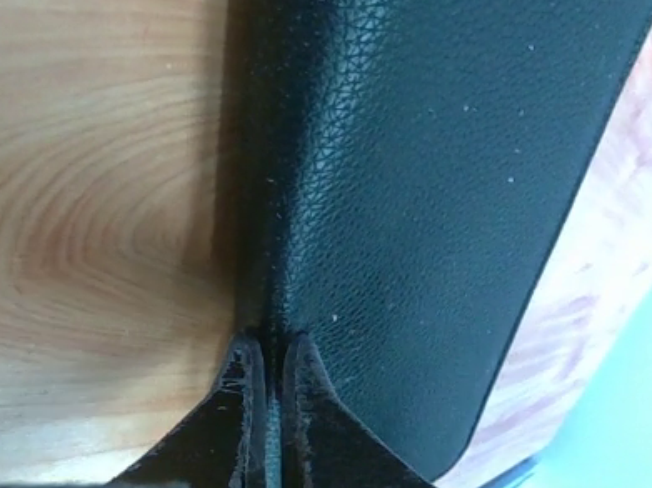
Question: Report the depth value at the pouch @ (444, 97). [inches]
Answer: 5.7in.

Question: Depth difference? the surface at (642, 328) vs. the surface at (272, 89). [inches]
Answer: 24.1in.

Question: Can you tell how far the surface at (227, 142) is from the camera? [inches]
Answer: 5.1in.

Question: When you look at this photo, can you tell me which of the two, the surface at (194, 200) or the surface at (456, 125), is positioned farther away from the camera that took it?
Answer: The surface at (456, 125).

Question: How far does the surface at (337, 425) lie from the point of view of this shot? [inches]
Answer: 3.8in.

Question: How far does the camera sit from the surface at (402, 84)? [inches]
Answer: 5.2in.

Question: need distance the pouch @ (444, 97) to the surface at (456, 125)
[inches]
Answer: 0.4in.

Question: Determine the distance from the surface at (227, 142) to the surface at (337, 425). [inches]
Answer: 2.2in.

